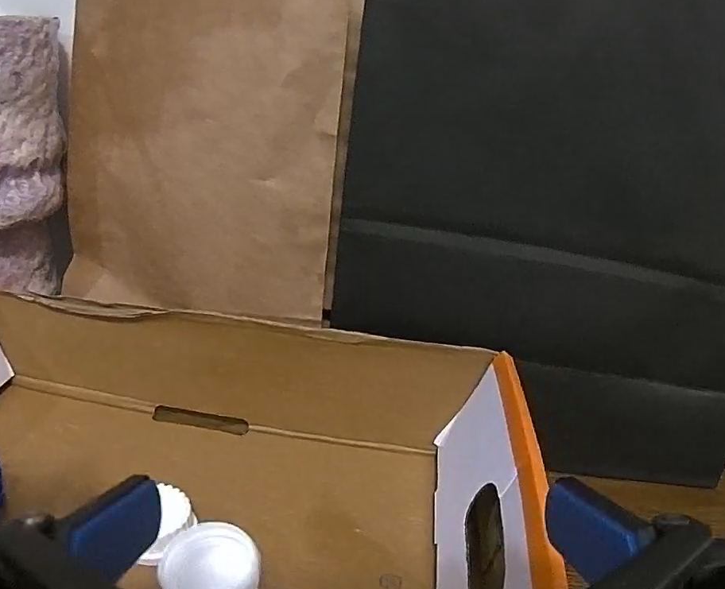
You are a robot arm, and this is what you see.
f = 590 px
The surface at (418, 326) lies at roughly 31.3 cm from the camera.
In the comparison between the surface at (362, 308) and the surface at (108, 171), the closer to the camera is the surface at (362, 308).
The surface at (297, 7) sits 32.0 cm from the camera.
From the viewpoint of this photo, the surface at (589, 427) is 31.5 cm away.
The Euclidean distance from the surface at (297, 7) to the surface at (407, 207) measures 14.2 cm.
